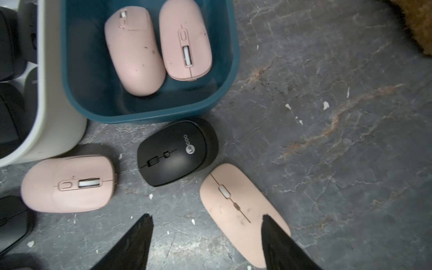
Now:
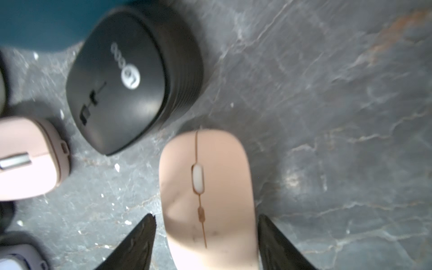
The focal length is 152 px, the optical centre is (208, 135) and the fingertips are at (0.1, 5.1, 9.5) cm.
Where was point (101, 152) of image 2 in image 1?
[150, 183]
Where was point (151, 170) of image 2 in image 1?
[175, 200]
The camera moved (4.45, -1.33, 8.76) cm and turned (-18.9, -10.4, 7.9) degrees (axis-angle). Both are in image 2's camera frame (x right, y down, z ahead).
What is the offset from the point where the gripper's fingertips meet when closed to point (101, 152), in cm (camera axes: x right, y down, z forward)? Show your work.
Same point in image 1: (150, 183)
Lens distortion: small
Without the rotation = (150, 183) rotated by (18.9, 10.4, -7.9) degrees = (185, 135)
Parallax in x = 185 - 101 = 84 px
Pixels from centre = 185 - 208 = -23 px
Depth = (focal length * move right - pixels from centre * move ahead) / parallax = (152 * 4.45 - (-23) * 8.76) / 84 = (676.4 - (-201.48)) / 84 = 877.88 / 84 = 10.5 cm
Right of the camera = (x - centre x) * depth / focal length = (101 - 208) * 10.5 / 152 = -7.4 cm
Down from the camera = (y - centre y) * depth / focal length = (152 - 135) * 10.5 / 152 = 1.2 cm
Offset = (right, down, depth) - fingertips = (-7.4, 1.2, 10.5) - (0.1, 5.1, 9.5) = (-7.5, -3.9, 1.0) cm
If I closed now, would that point be between the fingertips? no
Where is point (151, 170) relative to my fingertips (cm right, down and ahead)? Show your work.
Same point in image 1: (175, 200)
Lens distortion: small
Without the rotation = (175, 200) rotated by (18.9, 10.4, -7.9) degrees = (210, 147)
Parallax in x = 210 - 151 = 59 px
Pixels from centre = 210 - 208 = 2 px
Depth = (focal length * move right - pixels from centre * move ahead) / parallax = (152 * 4.45 - 2 * 8.76) / 59 = (676.4 - 17.52) / 59 = 658.88 / 59 = 11.2 cm
Right of the camera: about -4.2 cm
Down from the camera: about 2.4 cm
Offset = (right, down, depth) - fingertips = (-4.2, 2.4, 11.2) - (0.1, 5.1, 9.5) = (-4.3, -2.7, 1.7) cm
If I closed now, would that point be between the fingertips? no
